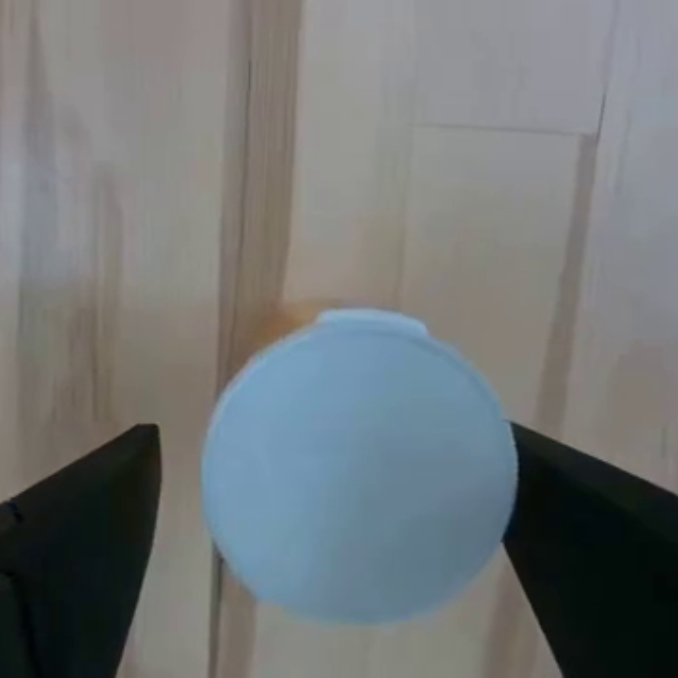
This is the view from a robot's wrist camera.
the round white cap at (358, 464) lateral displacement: 0.3 cm right
